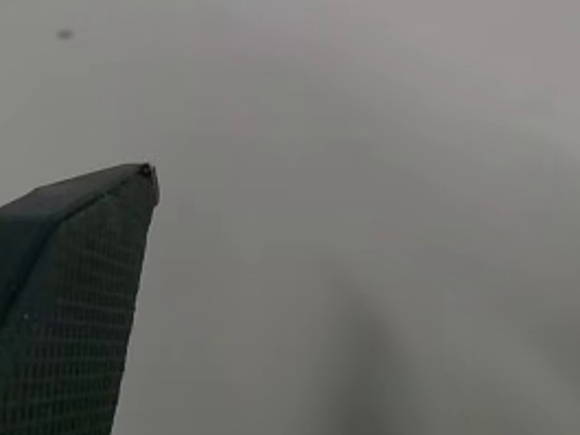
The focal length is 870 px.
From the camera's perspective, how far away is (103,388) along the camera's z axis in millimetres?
87

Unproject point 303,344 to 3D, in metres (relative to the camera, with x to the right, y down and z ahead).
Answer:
(0.002, 0.021, 0.148)

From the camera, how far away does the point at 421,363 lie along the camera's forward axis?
0.14 m

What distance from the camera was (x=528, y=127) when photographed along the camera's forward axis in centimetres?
16.1

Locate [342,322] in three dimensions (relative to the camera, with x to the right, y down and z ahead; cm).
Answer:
(0.9, 1.7, 14.9)

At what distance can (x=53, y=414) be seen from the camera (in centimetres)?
7.5

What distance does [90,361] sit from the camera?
8.3cm

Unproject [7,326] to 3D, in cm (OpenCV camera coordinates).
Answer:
(-2.1, 0.8, 6.7)

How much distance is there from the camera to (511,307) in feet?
0.45

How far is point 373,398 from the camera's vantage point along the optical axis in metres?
0.14

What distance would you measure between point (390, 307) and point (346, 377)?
0.046ft

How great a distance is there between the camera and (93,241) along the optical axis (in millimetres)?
84

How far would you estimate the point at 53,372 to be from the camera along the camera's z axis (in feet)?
0.24
